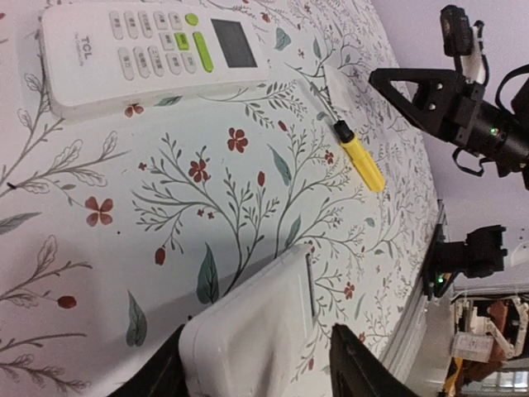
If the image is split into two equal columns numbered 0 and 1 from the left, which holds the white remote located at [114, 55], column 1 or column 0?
Column 0
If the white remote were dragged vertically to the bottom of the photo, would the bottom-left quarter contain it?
Yes
